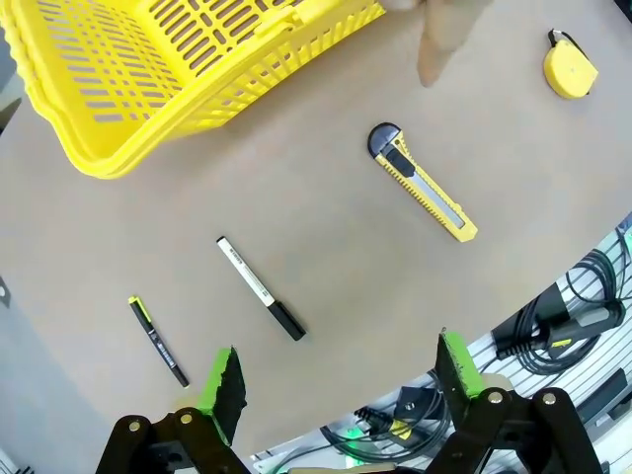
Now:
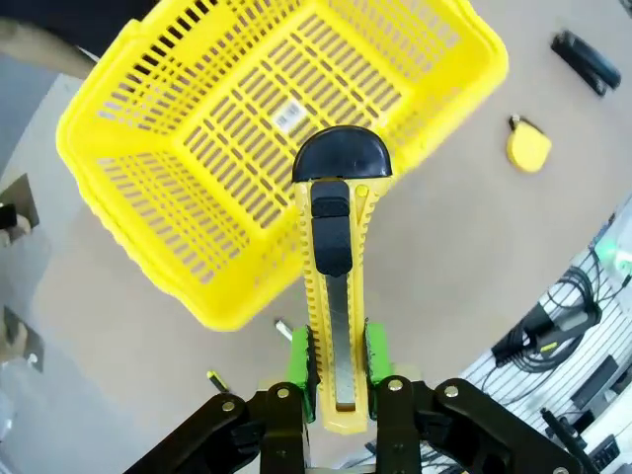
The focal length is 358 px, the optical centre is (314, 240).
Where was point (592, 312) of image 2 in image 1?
[615, 310]
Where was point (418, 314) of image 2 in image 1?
[411, 257]
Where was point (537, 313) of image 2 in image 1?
[553, 299]
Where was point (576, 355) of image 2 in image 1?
[586, 361]
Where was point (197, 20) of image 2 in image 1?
out of view
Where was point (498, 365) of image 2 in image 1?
[499, 356]
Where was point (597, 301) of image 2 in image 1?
[620, 299]
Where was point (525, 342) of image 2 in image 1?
[535, 332]
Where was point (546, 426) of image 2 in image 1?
hidden
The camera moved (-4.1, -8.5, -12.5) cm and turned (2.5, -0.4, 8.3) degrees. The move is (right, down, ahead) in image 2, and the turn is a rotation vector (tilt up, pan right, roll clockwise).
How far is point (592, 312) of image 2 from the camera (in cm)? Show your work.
In image 1: (615, 310)
Lens distortion: too large to triangulate
Estimated depth ≈ 56.2 cm
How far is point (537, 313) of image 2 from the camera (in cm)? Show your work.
In image 1: (553, 299)
Lens distortion: too large to triangulate
Estimated depth ≈ 60.0 cm
